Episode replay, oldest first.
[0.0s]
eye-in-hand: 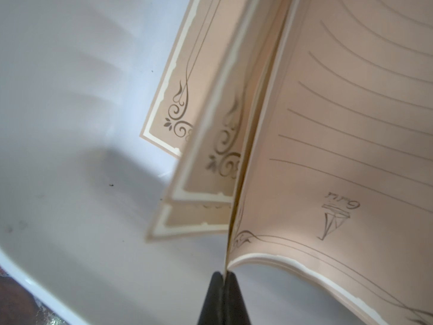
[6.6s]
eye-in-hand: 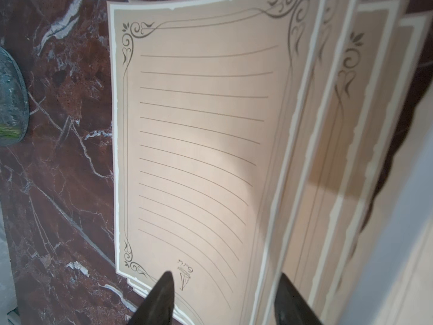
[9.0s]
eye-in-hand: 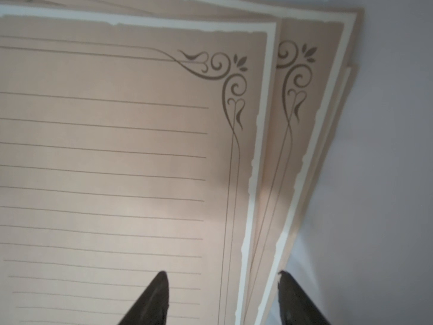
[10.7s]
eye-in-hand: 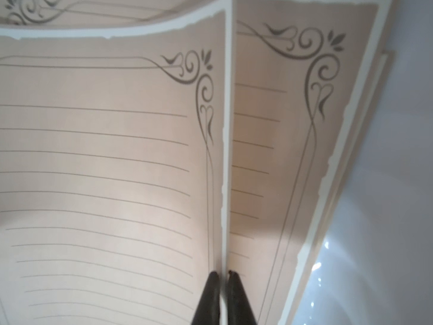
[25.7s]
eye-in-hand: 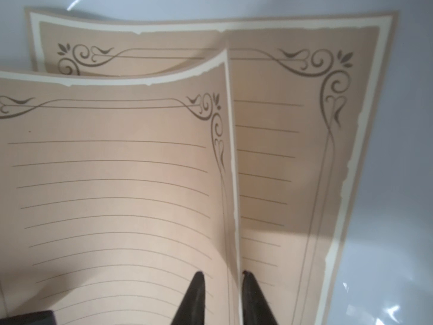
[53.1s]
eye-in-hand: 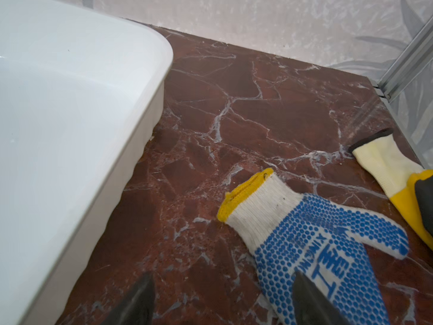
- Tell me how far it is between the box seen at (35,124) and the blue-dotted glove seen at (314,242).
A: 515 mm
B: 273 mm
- B: 273 mm
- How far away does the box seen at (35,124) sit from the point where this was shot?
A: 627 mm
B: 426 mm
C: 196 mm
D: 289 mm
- C: 196 mm
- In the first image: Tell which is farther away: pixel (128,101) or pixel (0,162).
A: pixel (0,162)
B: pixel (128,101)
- B: pixel (128,101)
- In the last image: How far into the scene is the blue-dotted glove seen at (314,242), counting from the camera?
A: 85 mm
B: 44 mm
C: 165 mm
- C: 165 mm
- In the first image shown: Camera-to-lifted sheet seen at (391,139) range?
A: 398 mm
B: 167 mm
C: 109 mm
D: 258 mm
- C: 109 mm
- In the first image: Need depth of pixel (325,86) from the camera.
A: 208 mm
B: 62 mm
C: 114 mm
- C: 114 mm
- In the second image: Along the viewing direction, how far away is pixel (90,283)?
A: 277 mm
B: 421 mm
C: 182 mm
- A: 277 mm
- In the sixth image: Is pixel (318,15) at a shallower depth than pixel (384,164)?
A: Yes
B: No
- B: No
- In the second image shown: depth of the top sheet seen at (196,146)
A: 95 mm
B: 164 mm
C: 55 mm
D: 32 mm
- B: 164 mm
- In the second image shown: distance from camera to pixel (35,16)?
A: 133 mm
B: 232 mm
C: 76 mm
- B: 232 mm
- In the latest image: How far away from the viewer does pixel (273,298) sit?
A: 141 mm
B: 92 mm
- A: 141 mm
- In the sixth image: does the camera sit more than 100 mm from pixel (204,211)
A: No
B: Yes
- B: Yes
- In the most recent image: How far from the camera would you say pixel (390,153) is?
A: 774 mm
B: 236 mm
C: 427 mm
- B: 236 mm
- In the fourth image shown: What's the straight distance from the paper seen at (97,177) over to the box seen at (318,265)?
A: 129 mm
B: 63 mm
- A: 129 mm
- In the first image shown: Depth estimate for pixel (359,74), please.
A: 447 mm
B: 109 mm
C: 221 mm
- B: 109 mm
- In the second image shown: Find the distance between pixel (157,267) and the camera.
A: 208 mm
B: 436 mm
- A: 208 mm
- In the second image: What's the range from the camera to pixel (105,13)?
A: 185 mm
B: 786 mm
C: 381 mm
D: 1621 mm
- A: 185 mm
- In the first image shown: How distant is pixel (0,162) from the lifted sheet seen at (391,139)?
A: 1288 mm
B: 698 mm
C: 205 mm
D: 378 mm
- C: 205 mm
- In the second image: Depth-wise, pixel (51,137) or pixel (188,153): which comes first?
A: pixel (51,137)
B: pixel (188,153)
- B: pixel (188,153)
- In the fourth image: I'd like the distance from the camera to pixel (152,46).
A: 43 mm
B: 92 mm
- B: 92 mm
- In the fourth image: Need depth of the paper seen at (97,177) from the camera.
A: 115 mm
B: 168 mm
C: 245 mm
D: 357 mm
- A: 115 mm
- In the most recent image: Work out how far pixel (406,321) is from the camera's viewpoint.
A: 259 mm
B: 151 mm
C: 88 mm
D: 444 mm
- B: 151 mm
